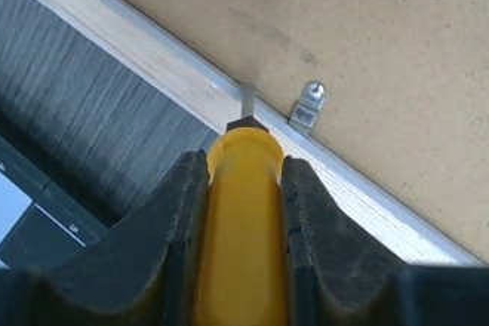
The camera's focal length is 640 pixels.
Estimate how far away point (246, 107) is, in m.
0.214
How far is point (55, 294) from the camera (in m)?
0.034
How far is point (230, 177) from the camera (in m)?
0.123
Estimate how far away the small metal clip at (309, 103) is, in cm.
22.5
